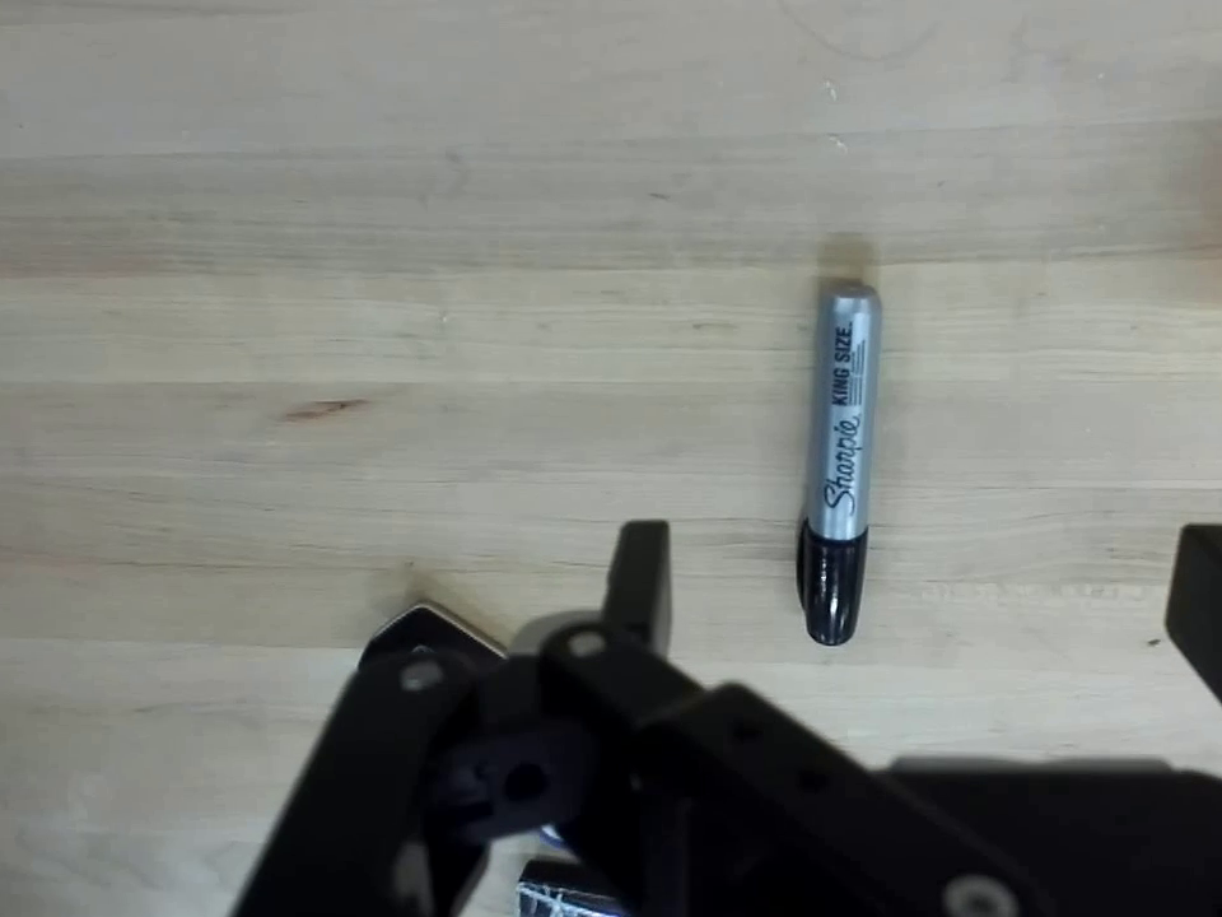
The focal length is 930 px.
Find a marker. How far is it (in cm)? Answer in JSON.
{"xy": [830, 555], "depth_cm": 34.2}
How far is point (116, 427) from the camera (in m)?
0.374
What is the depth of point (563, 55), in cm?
29.3
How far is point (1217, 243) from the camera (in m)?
0.298
